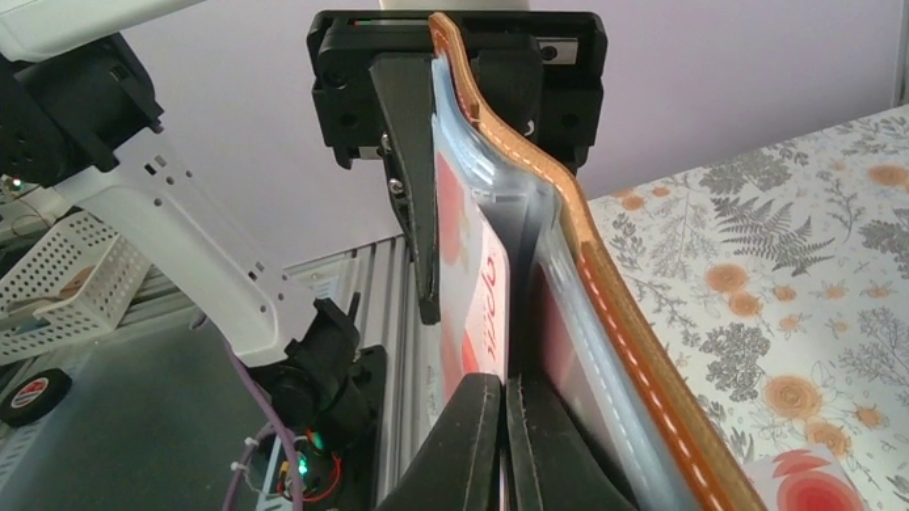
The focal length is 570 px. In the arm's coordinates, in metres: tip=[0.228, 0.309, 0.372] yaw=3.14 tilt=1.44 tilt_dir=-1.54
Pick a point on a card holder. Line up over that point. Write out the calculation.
Card holder: at (580, 333)
Going straight down, the gripper lands at: (510, 401)
Offset right in the image ≈ 0.016 m
Offset up in the image ≈ -0.008 m, after correcting for the viewing angle (in raw pixels, the point is above the landing spot)
Image right, in the arm's axes = (cos(yaw), sin(yaw)) = (cos(3.14), sin(3.14)) = (-1.000, 0.002)
Image up, in the arm's axes = (-sin(yaw), cos(yaw)) = (-0.002, -1.000)
Move = offset right * image right + offset up * image up = 0.016 * (-1.000, 0.002) + (-0.008) * (-0.002, -1.000) = (-0.016, 0.008) m
Goal = tip + move = (0.228, 0.309) + (-0.016, 0.008) = (0.212, 0.317) m
Length of the move = sqrt((-0.016)^2 + 0.008^2) = 0.018 m
Lined up to begin with (within 0.02 m)? 0.018 < 0.02, so yes
